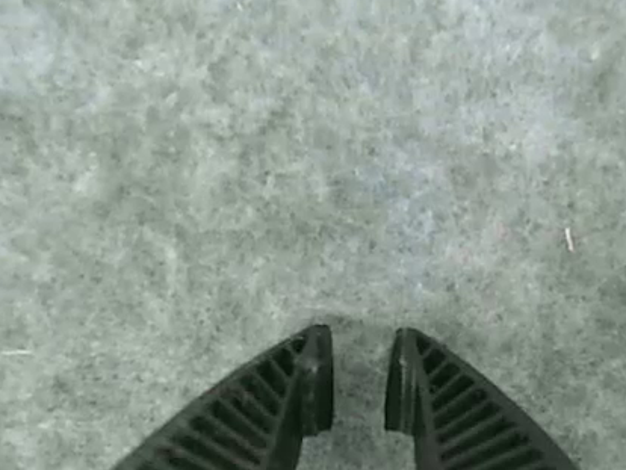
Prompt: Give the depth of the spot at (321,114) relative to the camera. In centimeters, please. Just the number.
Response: 12.3

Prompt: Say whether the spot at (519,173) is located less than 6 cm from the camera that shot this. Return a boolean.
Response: False

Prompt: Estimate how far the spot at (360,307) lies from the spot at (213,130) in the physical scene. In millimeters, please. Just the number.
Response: 41

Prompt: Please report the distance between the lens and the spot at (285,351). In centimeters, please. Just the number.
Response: 11.4

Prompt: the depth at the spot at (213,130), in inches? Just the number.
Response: 4.9

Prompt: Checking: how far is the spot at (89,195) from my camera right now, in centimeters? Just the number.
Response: 12.4

